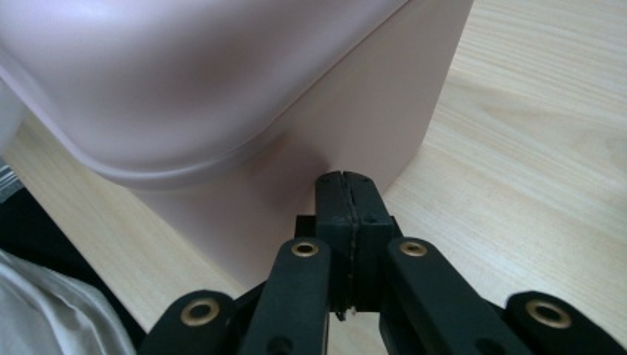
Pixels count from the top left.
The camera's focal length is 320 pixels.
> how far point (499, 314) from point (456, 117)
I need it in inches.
7.5
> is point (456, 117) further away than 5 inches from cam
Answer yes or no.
Yes
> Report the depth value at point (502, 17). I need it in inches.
11.3
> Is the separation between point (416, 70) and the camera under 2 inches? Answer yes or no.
No
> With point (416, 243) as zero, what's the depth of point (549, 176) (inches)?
4.7
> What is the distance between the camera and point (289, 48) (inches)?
2.6
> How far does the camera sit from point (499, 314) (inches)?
2.4
